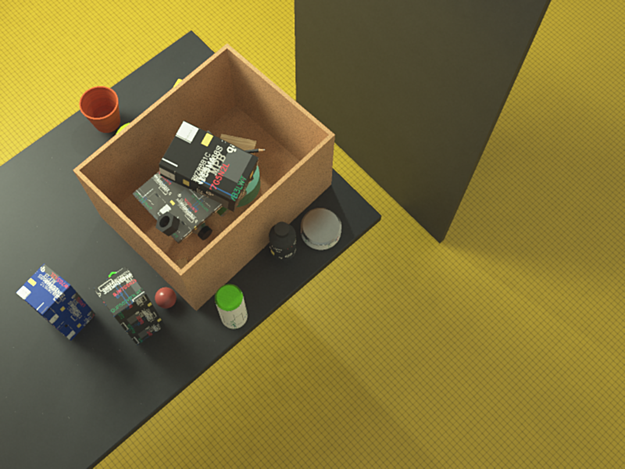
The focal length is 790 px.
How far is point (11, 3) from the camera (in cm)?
276.9
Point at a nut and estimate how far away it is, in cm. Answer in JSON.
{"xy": [164, 222], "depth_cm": 150.6}
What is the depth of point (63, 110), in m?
2.609
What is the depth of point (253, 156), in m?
1.511
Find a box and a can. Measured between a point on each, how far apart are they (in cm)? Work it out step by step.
Box: pixel (208, 166), depth ≈ 149.3 cm
Can: pixel (231, 306), depth ≈ 147.4 cm
Difference across the image ≈ 26.7 cm
Depth difference = 149.3 − 147.4 = 1.9 cm
Straight-line distance = √(difference across the image² + depth difference²) = √(26.7² + 1.9²) = 26.8 cm
